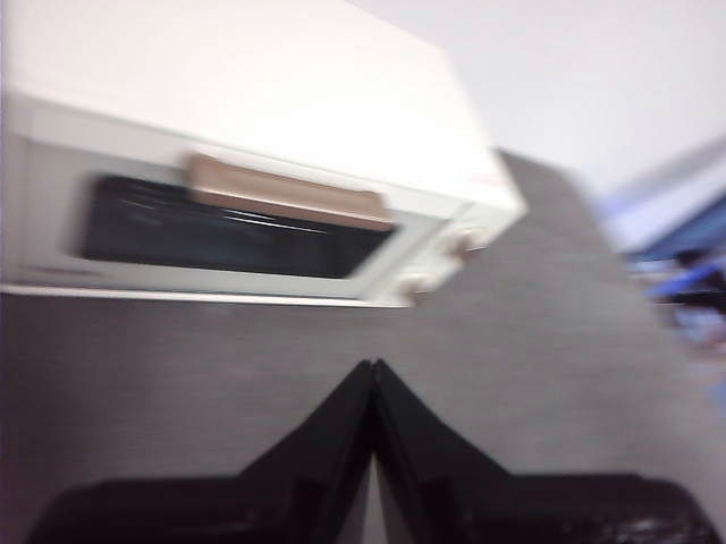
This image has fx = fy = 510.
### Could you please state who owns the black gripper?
The photo does not show its owner.

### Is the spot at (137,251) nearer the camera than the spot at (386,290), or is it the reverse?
The spot at (137,251) is closest.

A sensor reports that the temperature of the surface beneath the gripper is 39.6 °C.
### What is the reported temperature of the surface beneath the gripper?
39.6 °C

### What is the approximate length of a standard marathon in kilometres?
Approximately 42.2 kilometres

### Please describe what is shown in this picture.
A white, box-shaped appliance resembling an oven, with a dark front panel, a brown handle and two knobs, rests on a dark grey surface, with a black gripper visible at the bottom of the picture.

